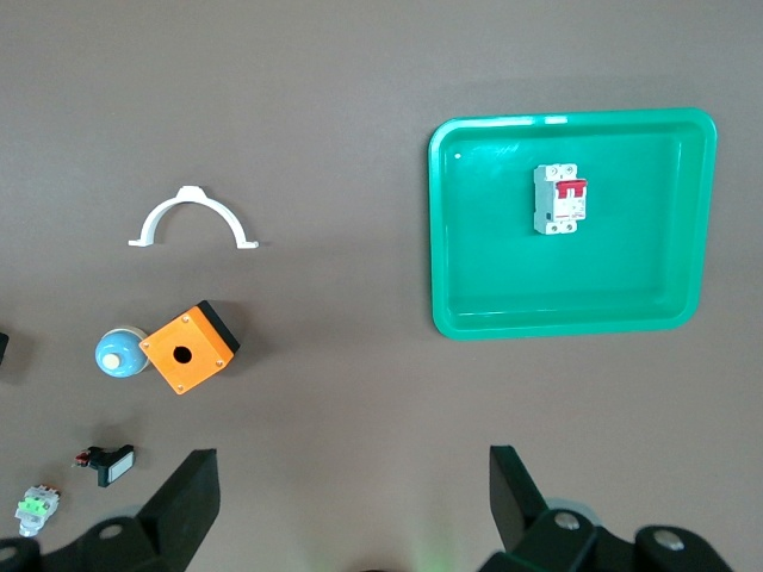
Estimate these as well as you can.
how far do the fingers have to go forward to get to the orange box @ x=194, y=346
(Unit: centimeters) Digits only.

36

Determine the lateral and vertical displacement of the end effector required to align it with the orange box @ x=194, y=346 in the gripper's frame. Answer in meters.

0.20 left / 0.05 down

